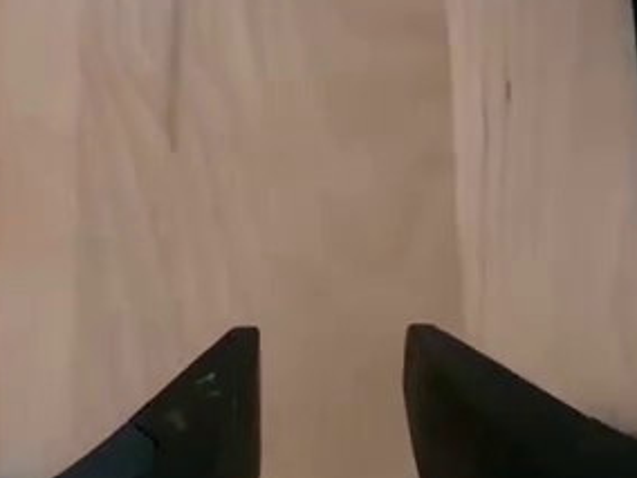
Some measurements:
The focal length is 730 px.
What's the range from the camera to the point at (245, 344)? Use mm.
Around 97 millimetres
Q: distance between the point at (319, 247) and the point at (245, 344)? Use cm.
Around 8.4 centimetres
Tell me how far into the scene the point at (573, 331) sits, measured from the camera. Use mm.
Around 177 millimetres
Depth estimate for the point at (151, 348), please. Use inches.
Around 7.0 inches
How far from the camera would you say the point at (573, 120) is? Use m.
Around 0.184 metres
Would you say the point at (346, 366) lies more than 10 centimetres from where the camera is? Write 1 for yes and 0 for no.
1
